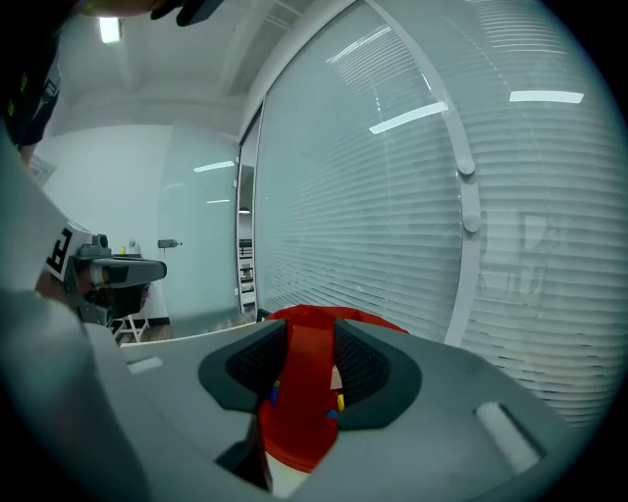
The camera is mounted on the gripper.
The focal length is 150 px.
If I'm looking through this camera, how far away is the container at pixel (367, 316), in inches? The depth is 7.1 in.
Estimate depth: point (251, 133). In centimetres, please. That's 140.0 cm.
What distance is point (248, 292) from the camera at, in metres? 2.050 m or so.
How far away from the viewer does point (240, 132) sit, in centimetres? Roughly 153.0 cm.
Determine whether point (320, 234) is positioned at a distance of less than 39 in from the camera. yes
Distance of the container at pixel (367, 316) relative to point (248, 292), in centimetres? It comes to 220.8 cm.
